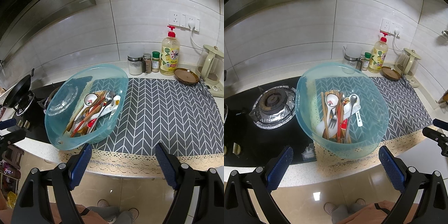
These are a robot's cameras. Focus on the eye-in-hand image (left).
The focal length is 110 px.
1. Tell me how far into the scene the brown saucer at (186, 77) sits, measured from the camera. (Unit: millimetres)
approximately 429 millimetres
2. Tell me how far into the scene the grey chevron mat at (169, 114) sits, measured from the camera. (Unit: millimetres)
approximately 332 millimetres
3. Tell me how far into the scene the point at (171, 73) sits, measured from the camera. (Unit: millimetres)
approximately 459 millimetres
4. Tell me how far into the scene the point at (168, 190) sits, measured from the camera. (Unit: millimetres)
approximately 689 millimetres
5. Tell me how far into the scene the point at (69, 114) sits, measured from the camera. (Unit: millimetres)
approximately 412 millimetres
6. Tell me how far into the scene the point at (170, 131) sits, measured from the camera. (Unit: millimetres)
approximately 295 millimetres
